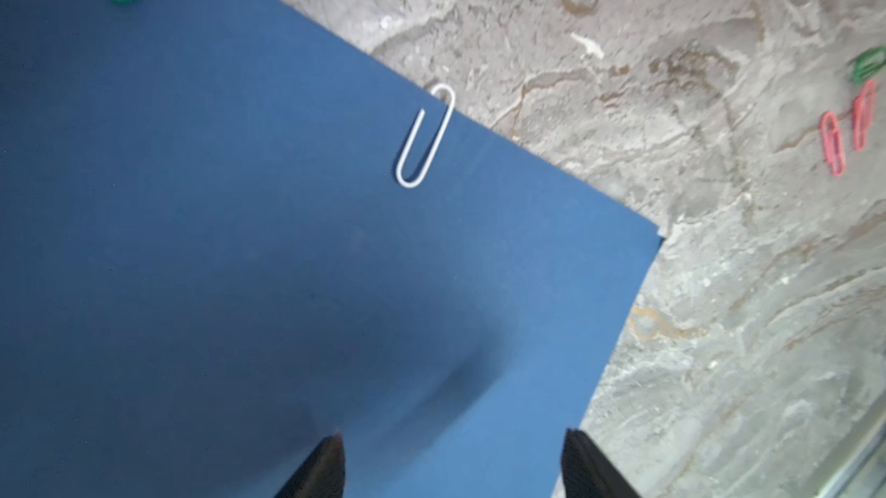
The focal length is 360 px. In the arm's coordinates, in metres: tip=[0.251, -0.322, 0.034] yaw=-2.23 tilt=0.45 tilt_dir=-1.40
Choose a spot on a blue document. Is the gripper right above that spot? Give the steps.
Blue document: pixel (228, 251)
Where the gripper would land: (437, 410)
Offset right in the image ≈ -0.053 m
Offset up in the image ≈ 0.050 m
Image right, in the arm's axes = (cos(yaw), sin(yaw)) = (cos(-2.23), sin(-2.23)) = (-0.612, -0.790)
Image up, in the arm's axes = (-sin(yaw), cos(yaw)) = (0.790, -0.612)
Move = offset right × image right + offset up × image up = -0.053 × (-0.612, -0.790) + 0.050 × (0.790, -0.612) = (0.072, 0.011) m
New position = tip + move = (0.251, -0.322) + (0.072, 0.011) = (0.323, -0.311) m
Length of the move = √(0.072² + 0.011²) = 0.073 m
Lined up (within 0.02 m)? 0.073 ≥ 0.02, so no
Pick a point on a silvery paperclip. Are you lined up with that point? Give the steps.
Silvery paperclip: pixel (426, 138)
Where the gripper would land: (437, 410)
Offset right in the image ≈ -0.003 m
Offset up in the image ≈ 0.077 m
Image right, in the arm's axes = (cos(yaw), sin(yaw)) = (cos(-2.23), sin(-2.23)) = (-0.612, -0.790)
Image up, in the arm's axes = (-sin(yaw), cos(yaw)) = (0.790, -0.612)
Move = offset right × image right + offset up × image up = -0.003 × (-0.612, -0.790) + 0.077 × (0.790, -0.612) = (0.063, -0.045) m
New position = tip + move = (0.251, -0.322) + (0.063, -0.045) = (0.314, -0.367) m
Length of the move = √(0.063² + (-0.045)²) = 0.077 m
Lined up (within 0.02 m)? 0.077 ≥ 0.02, so no
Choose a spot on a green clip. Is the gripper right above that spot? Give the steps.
Green clip: pixel (871, 64)
Where the gripper would land: (437, 410)
Offset right in the image ≈ 0.187 m
Offset up in the image ≈ 0.112 m
Image right, in the arm's axes = (cos(yaw), sin(yaw)) = (cos(-2.23), sin(-2.23)) = (-0.612, -0.790)
Image up, in the arm's axes = (-sin(yaw), cos(yaw)) = (0.790, -0.612)
Move = offset right × image right + offset up × image up = 0.187 × (-0.612, -0.790) + 0.112 × (0.790, -0.612) = (-0.026, -0.216) m
New position = tip + move = (0.251, -0.322) + (-0.026, -0.216) = (0.225, -0.538) m
Length of the move = √((-0.026)² + (-0.216)²) = 0.218 m
Lined up (within 0.02 m)? 0.218 ≥ 0.02, so no
